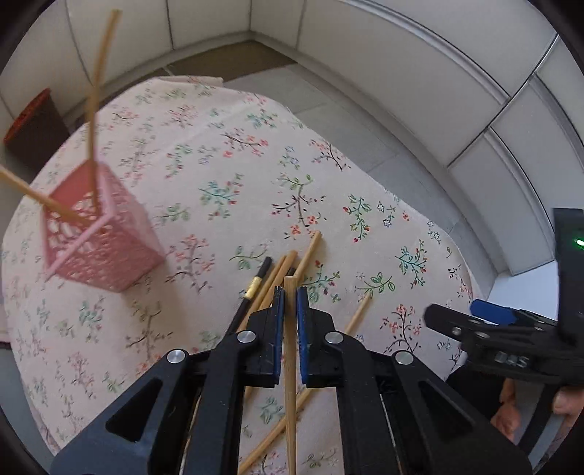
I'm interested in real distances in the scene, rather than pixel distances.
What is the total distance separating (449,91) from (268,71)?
0.69 m

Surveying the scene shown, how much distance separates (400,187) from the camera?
597 mm

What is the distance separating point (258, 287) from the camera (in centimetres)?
19.2

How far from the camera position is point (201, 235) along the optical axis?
205mm

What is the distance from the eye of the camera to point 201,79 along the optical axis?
357 mm

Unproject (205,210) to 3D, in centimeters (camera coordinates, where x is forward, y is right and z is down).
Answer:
(21.4, -8.7, -2.9)

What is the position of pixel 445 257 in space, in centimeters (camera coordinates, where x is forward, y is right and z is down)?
(23.0, 18.9, 2.3)

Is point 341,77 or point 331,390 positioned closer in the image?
point 331,390

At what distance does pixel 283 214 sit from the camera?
22.3 cm

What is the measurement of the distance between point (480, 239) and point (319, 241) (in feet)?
2.34

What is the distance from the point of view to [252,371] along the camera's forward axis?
0.06m

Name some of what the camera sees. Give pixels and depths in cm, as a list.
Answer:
- wooden chopstick (291, 351): 12.2 cm
- pink basket (99, 234): 9.9 cm
- floral tablecloth (219, 164): 23.4 cm

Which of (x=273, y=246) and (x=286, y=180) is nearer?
(x=273, y=246)

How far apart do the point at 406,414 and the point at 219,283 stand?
17.9 centimetres

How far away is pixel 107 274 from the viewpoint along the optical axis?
0.444ft

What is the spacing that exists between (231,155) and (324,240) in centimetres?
14.2

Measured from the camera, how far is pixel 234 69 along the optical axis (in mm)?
717

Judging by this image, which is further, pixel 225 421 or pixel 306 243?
pixel 306 243
